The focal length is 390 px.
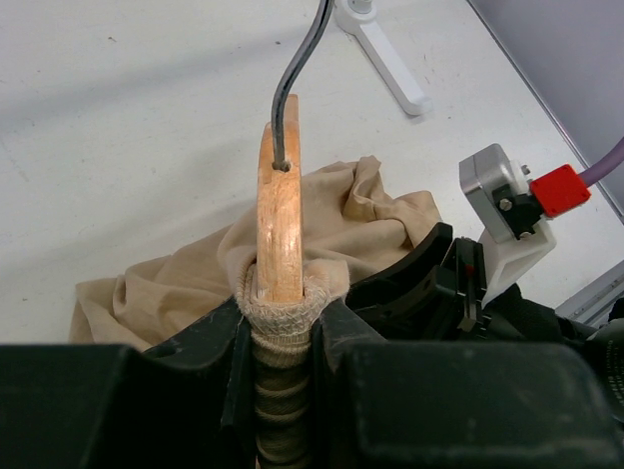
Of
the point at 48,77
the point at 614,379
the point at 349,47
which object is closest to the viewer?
the point at 614,379

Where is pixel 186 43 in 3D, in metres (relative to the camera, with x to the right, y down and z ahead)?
(-0.158, -0.239, 0.487)

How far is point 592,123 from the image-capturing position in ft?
2.172

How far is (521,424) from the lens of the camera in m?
0.031

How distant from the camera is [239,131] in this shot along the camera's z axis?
468 mm

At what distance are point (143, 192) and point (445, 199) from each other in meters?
0.375

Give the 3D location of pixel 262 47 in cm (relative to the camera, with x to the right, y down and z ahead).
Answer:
(-6.7, -24.9, 52.0)

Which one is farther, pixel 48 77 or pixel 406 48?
pixel 406 48

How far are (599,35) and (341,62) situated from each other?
1.359 feet

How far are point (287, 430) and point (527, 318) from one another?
18.3 cm

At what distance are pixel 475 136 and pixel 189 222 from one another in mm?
430

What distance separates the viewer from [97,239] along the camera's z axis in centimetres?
38.0

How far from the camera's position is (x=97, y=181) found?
39.8 centimetres

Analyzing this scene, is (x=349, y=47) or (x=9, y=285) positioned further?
(x=349, y=47)

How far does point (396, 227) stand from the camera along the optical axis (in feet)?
1.393

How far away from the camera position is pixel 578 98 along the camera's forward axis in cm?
66.6

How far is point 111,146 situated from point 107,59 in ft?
0.378

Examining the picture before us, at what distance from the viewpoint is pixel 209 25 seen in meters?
0.507

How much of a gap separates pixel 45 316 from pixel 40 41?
309 millimetres

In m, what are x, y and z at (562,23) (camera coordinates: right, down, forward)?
(0.413, -0.347, 0.648)

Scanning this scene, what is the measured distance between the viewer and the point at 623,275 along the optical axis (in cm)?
58.6

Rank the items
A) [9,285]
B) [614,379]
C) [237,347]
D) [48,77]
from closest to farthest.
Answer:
[237,347], [614,379], [9,285], [48,77]

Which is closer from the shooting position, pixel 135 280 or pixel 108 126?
pixel 135 280
